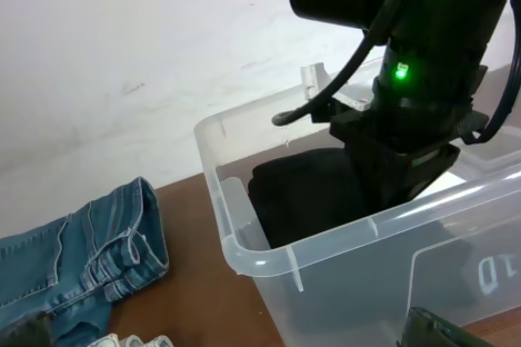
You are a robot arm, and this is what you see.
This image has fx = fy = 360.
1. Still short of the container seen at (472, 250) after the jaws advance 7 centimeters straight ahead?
Yes
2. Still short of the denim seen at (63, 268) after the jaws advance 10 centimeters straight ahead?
Yes
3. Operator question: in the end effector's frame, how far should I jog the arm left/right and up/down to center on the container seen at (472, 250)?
Go 14.0 centimeters to the right and 4.5 centimeters down.
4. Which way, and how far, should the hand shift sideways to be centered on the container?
14.0 centimeters to the right or so.
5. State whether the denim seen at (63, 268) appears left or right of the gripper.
Left!
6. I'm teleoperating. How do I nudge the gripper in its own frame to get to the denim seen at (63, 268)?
The fingertips will meet the denim seen at (63, 268) after a gripper-frame move of 19.0 centimeters to the left, 17.6 centimeters down and 26.1 centimeters forward.
